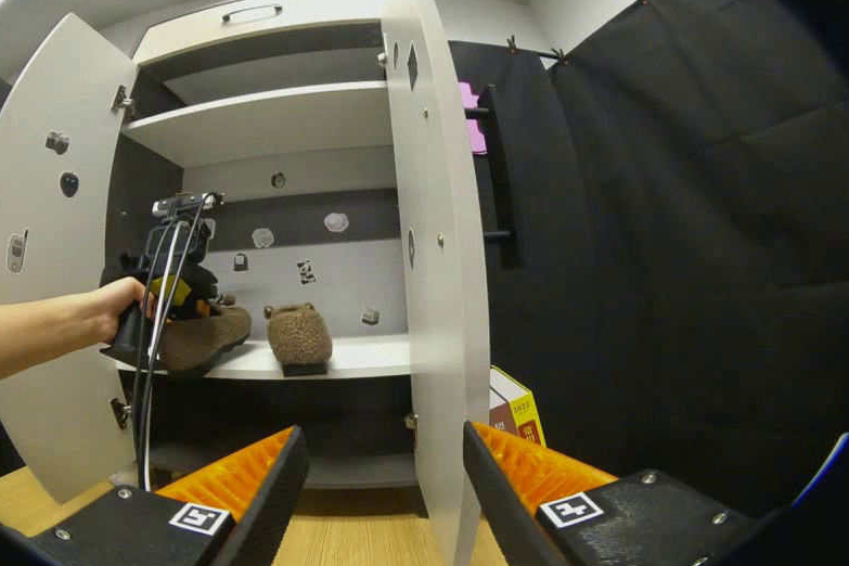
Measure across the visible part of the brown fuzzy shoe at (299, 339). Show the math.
Real size ≈ 7.4 cm
Opposite edges: (269, 341), (330, 338)
Apparent size = √((330 − 269)² + (341 − 338)²) = 61 px
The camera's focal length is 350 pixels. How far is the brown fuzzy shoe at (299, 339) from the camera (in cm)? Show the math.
Depth = focal length × real size ÷ apparent size = 350 × 7.4 ÷ 61 = 42.5 cm
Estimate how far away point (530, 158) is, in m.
0.866
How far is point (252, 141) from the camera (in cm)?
61.0
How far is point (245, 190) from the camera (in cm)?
72.7
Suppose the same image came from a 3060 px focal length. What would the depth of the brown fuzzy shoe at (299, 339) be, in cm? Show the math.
Depth = focal length × real size ÷ apparent size = 3060 × 7.4 ÷ 61 = 371.2 cm
